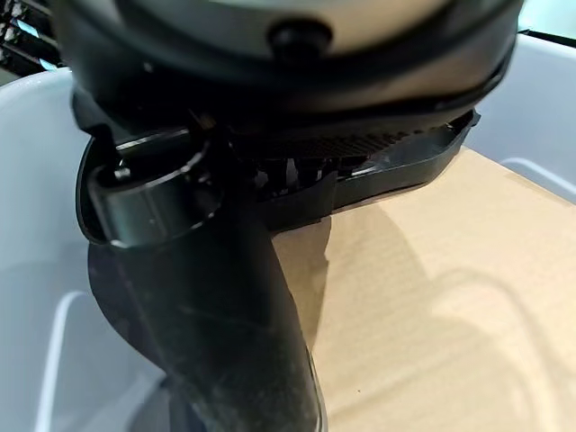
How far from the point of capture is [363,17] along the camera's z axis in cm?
4.5

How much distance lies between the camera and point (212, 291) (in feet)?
0.20

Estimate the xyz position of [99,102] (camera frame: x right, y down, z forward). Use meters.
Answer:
(-0.037, -0.024, 0.054)

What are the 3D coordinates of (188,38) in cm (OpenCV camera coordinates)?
(-1.8, -3.3, 4.8)

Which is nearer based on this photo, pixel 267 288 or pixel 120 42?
pixel 120 42

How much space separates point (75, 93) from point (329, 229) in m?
0.10

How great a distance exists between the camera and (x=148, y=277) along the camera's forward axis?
0.184 ft

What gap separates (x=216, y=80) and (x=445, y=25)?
0.123 ft

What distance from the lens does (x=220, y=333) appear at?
0.06 meters

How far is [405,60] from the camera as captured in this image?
47 millimetres

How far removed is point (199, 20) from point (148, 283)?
0.05 meters

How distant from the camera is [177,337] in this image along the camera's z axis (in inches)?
2.36

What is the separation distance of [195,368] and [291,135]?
2.29 inches

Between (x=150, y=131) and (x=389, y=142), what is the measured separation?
0.05 m

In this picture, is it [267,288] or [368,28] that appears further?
[267,288]

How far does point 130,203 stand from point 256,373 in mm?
51

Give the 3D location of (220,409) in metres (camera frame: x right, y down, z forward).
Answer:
(-0.017, 0.048, 0.069)

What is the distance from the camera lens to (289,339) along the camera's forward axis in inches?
2.92

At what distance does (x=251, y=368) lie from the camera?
6.9cm

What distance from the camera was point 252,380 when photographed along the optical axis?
7.0 cm

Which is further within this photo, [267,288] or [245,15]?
[267,288]
